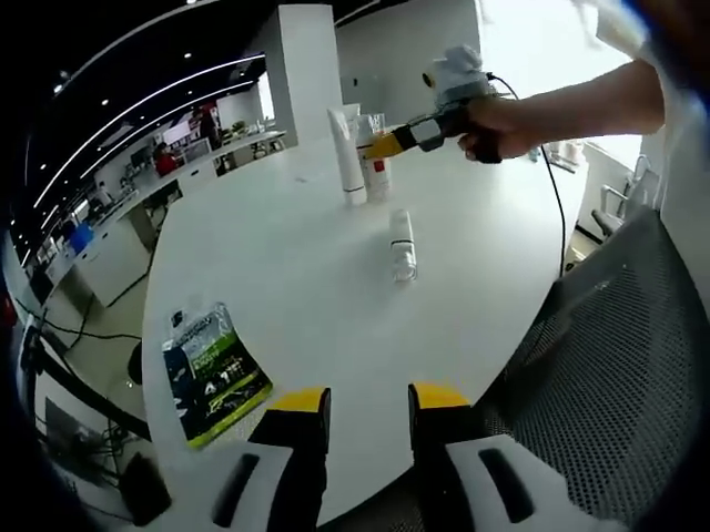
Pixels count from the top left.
The point at (x=371, y=431) appears at a camera distance of 15.4 centimeters.
The camera is separated from the point at (x=433, y=321) by 22.2 centimeters.
Of the point at (x=425, y=188) and the point at (x=292, y=306), the more distant from the viewpoint is the point at (x=425, y=188).
From where the picture was taken, the point at (x=281, y=193) is about 51.4 centimeters away.
Of the pair the point at (x=251, y=214) and the point at (x=457, y=268), the one farther out is the point at (x=251, y=214).
